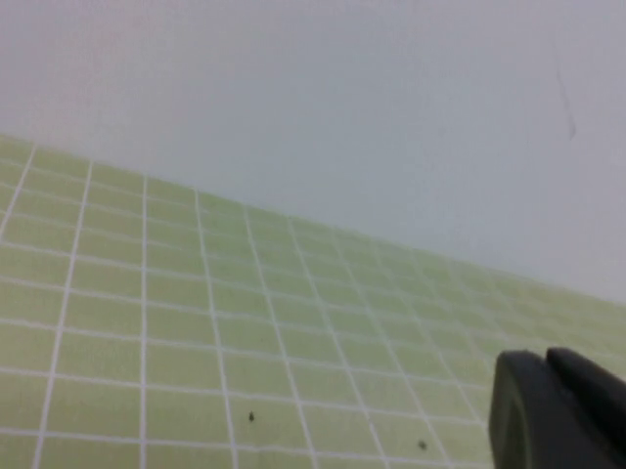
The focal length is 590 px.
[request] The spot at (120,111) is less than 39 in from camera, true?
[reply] Yes
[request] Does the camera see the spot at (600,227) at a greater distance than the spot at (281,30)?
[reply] Yes
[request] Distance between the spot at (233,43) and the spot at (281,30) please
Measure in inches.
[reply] A string stretched from the spot at (233,43) to the spot at (281,30) would measure 1.6 in.
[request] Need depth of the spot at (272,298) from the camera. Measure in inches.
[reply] The image puts the spot at (272,298) at a depth of 18.1 in.
